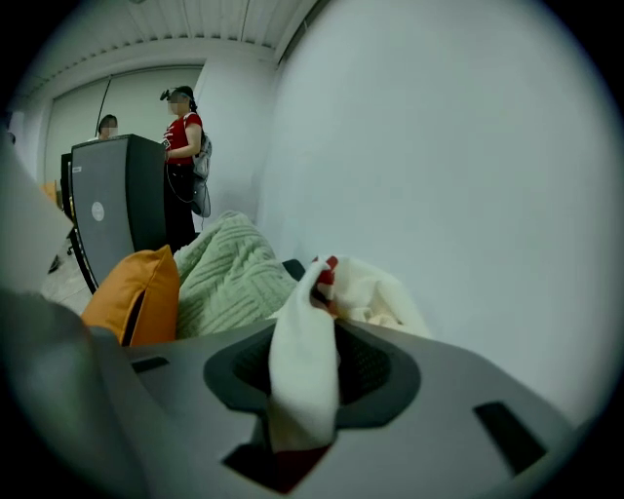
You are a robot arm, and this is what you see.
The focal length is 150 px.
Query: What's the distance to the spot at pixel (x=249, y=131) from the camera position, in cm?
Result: Approx. 131cm.
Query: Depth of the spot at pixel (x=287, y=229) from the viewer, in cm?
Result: Approx. 63cm.
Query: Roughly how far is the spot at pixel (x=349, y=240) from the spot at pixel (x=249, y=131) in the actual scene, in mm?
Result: Approx. 1806mm.
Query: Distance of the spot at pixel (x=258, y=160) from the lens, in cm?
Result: Approx. 145cm.
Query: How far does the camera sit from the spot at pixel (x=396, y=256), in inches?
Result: Approx. 8in.
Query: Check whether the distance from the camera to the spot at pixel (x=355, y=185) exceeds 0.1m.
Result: Yes.
